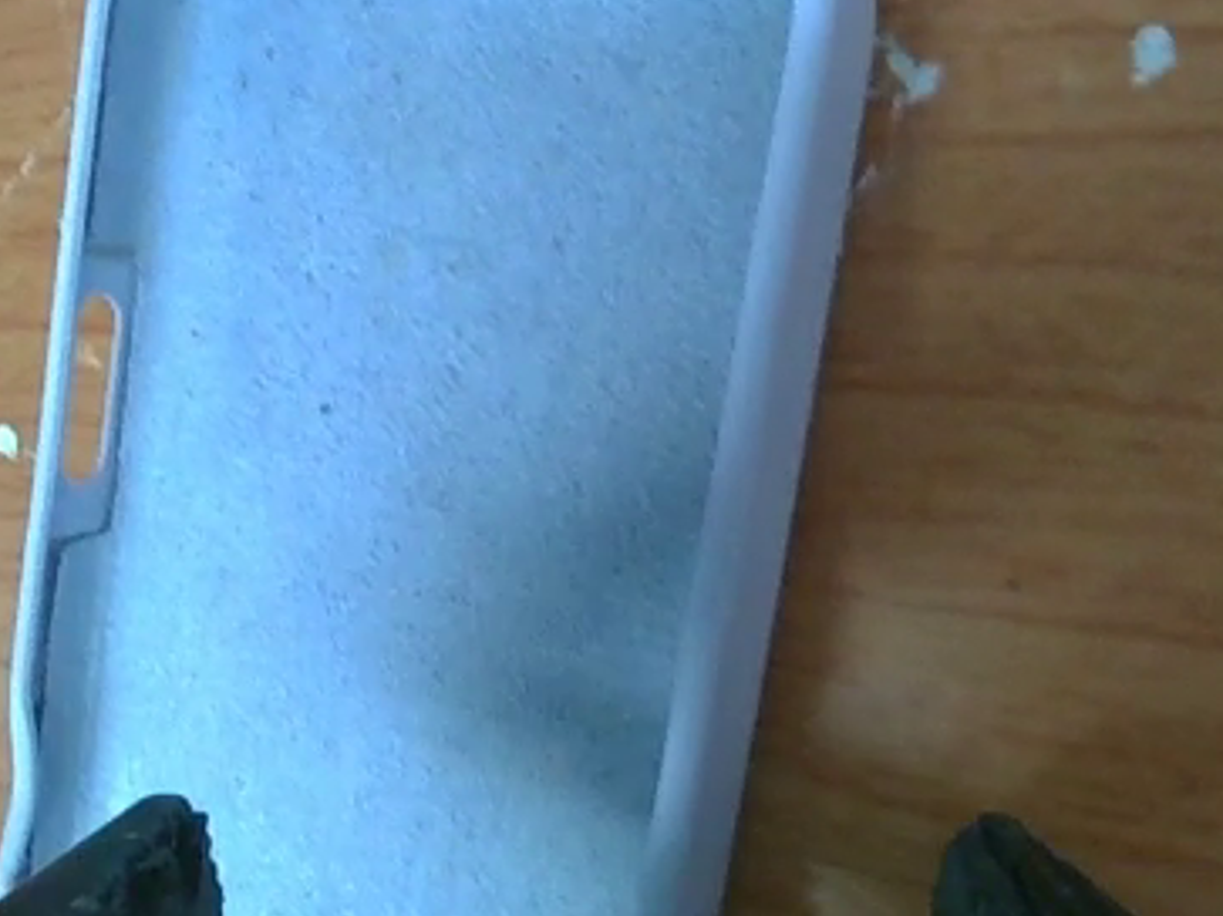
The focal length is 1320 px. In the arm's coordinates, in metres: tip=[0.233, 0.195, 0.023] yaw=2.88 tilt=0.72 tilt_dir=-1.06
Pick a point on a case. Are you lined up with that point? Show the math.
Case: pixel (469, 116)
Spot straight below the gripper: (644, 829)
Offset right in the image ≈ -0.018 m
Offset up in the image ≈ 0.058 m
Image right, in the arm's axes = (cos(yaw), sin(yaw)) = (cos(2.88), sin(2.88)) = (-0.966, 0.259)
Image up, in the arm's axes = (-sin(yaw), cos(yaw)) = (-0.259, -0.966)
Move = offset right * image right + offset up * image up = -0.018 * (-0.966, 0.259) + 0.058 * (-0.259, -0.966) = (0.002, -0.061) m
Goal = tip + move = (0.233, 0.195) + (0.002, -0.061) = (0.235, 0.134) m
Distance to move = sqrt(0.002^2 + (-0.061)^2) = 0.061 m
Lined up (within 0.02 m)? 0.061 >= 0.02, so no
